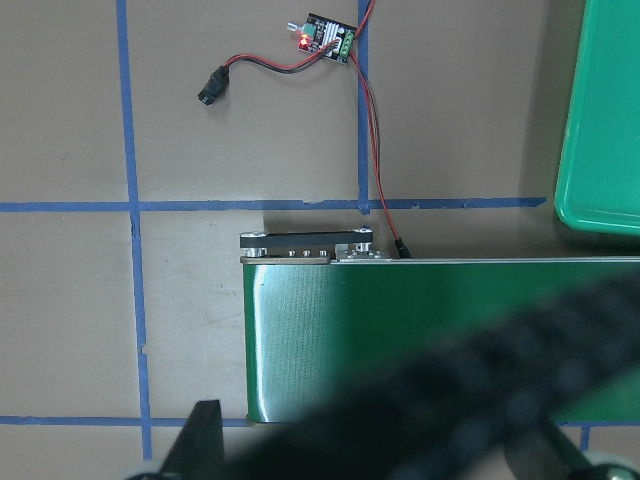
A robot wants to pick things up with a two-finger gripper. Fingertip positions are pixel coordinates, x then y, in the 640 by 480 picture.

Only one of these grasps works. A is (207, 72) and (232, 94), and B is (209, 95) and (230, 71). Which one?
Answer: A

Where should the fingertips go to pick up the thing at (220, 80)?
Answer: [[202, 76], [233, 97]]

